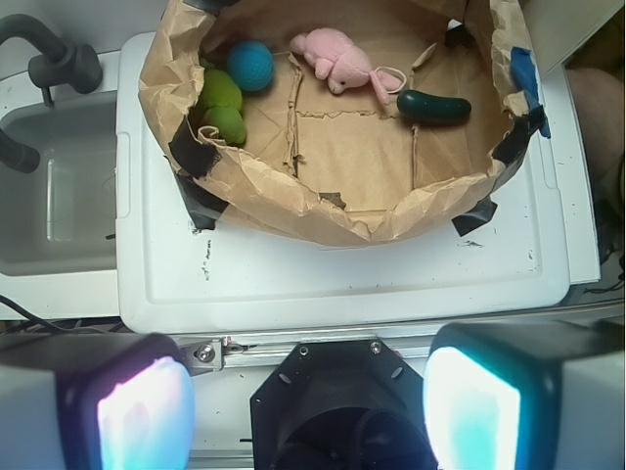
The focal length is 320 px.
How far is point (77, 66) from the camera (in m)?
0.295
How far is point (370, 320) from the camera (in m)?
0.279
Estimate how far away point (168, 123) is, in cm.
18.2
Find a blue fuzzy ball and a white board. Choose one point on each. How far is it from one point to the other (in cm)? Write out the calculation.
Blue fuzzy ball: at (251, 66), depth ~ 26.9 cm
White board: at (342, 279), depth ~ 28.3 cm
Gap across the image ~ 19.8 cm
Depth gap = 28.3 - 26.9 = 1.4 cm
Straight-line distance = sqrt(gap across the image**2 + depth gap**2) = sqrt(19.8**2 + 1.4**2) = 19.8 cm
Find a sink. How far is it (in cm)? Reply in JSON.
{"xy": [54, 187], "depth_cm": 36.7}
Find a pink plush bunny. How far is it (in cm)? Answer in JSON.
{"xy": [337, 61], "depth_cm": 27.1}
